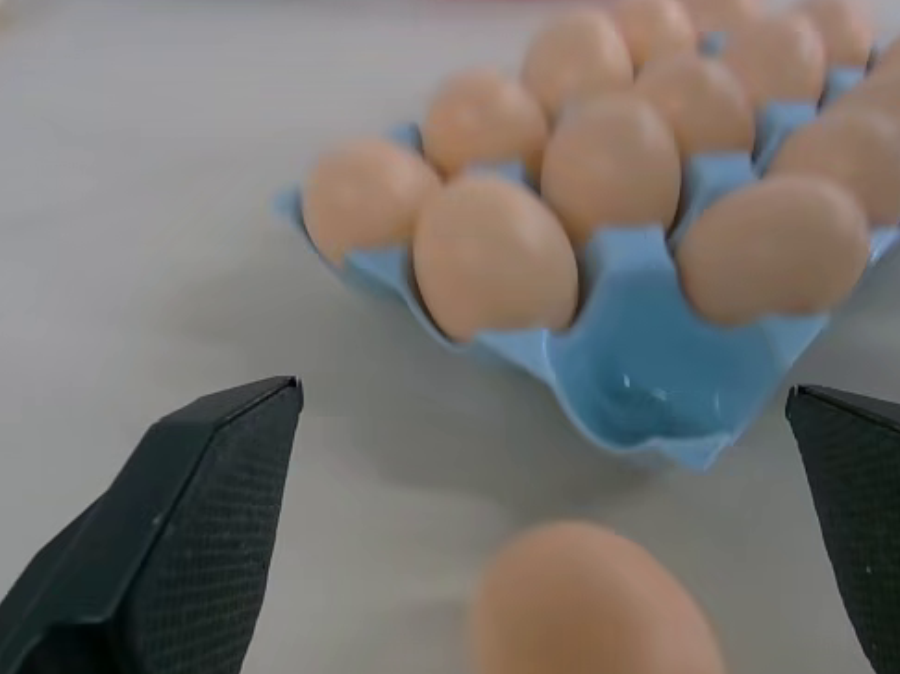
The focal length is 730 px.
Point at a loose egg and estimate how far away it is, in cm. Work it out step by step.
Pixel: (600, 658)
Endpoints: (473, 661), (723, 661)
Span in the image = 723 - 473 = 250 px
Real span: about 3.9 cm
Distance = focal length * real span / span in the image = 730 * 3.9 / 250 = 11.4 cm
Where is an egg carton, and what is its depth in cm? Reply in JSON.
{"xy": [654, 395], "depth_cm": 17.6}
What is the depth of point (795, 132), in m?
0.212
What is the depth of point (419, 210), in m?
0.193
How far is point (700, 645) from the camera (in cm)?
10.7
